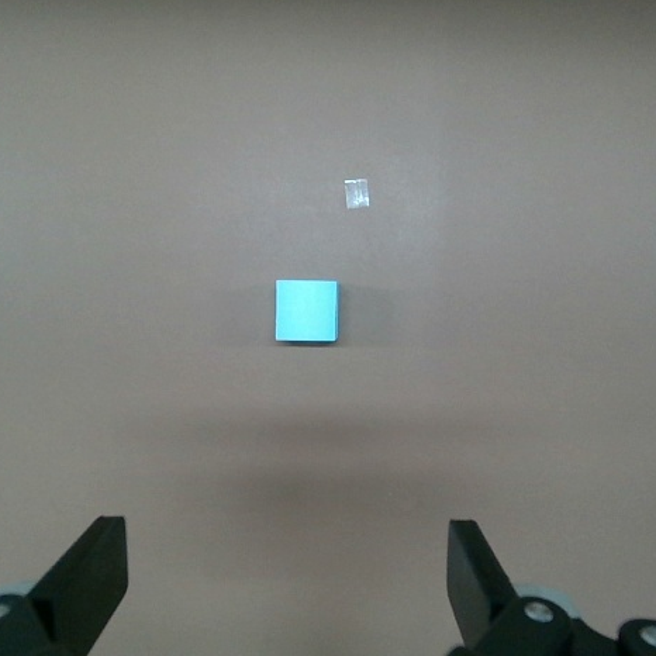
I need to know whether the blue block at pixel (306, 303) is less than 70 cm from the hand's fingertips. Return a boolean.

true

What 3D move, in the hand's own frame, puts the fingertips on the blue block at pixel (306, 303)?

0.8 cm left; 5.0 cm up; 37.8 cm forward

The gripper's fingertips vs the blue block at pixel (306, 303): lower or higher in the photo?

lower

